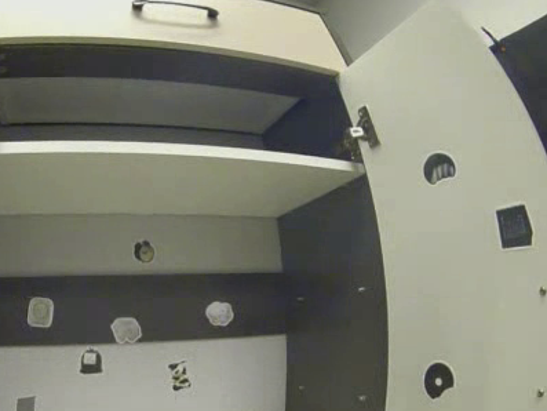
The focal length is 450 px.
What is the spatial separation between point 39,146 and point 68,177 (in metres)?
0.085

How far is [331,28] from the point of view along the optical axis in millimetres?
732

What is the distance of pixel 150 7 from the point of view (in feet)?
1.880

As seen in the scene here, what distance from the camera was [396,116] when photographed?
22.40 inches

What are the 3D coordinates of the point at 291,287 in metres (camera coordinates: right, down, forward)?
(0.035, 0.160, 0.787)

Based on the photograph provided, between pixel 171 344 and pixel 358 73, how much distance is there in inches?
22.38

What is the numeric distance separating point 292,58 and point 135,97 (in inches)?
10.22

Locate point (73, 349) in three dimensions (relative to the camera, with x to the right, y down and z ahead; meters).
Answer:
(-0.303, 0.256, 0.599)

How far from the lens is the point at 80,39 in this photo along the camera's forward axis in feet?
1.644

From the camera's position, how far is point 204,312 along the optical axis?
730 millimetres

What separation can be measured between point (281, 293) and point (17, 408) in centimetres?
52.0

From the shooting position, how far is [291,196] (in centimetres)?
71.4

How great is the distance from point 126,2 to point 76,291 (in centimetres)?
51.7

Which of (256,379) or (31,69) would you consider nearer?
(31,69)

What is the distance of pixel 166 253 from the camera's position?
28.37 inches

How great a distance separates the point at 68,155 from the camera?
0.440 meters

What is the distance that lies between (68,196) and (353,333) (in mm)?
467

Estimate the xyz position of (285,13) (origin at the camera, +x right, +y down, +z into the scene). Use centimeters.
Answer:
(6.5, -36.4, 70.2)

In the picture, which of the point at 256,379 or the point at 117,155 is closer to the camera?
the point at 117,155

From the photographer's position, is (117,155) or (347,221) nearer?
(117,155)

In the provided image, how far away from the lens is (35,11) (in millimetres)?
488
